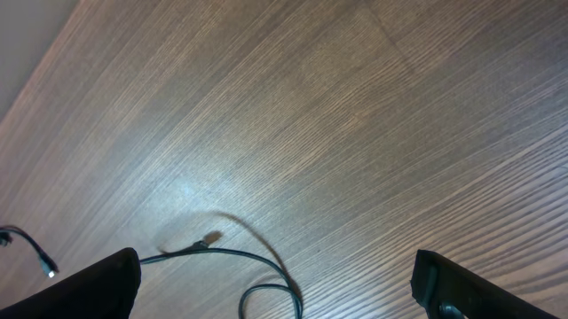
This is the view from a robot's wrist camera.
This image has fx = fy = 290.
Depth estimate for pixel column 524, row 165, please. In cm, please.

The depth is 28.8 cm.

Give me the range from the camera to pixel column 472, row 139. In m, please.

0.297 m.

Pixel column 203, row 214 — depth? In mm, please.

I'd estimate 403 mm.

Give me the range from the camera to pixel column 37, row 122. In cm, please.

It's about 46.4 cm away.

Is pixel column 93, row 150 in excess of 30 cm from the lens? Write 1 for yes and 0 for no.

1

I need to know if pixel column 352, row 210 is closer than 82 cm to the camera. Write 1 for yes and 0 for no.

1

